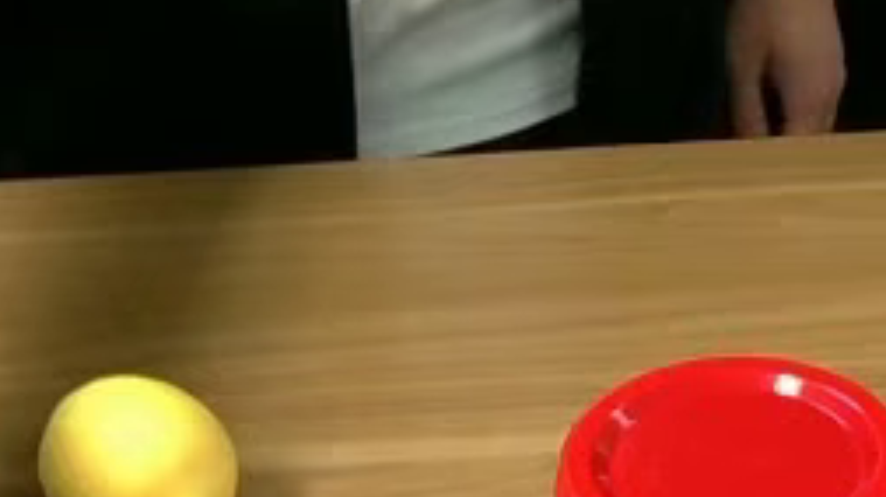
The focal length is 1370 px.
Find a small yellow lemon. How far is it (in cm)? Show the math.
Position in the image: (134, 460)
Endpoints: (40, 469), (236, 469)
Apparent span = 236 - 40 = 196 px
Actual span ≈ 5.5 cm
Depth = focal length * actual span / apparent span = 1370 * 5.5 / 196 = 38.4 cm
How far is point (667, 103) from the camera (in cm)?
70.8
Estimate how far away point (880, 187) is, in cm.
58.9
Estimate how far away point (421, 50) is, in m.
0.680
